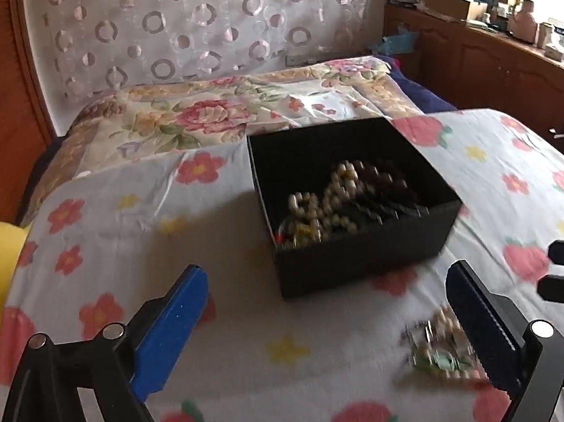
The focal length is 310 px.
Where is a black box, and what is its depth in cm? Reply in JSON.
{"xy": [290, 161], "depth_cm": 27.1}
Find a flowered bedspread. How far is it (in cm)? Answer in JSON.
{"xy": [279, 395], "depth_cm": 14.4}
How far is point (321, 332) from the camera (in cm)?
17.8
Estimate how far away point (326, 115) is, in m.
0.980
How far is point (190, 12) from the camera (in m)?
1.548
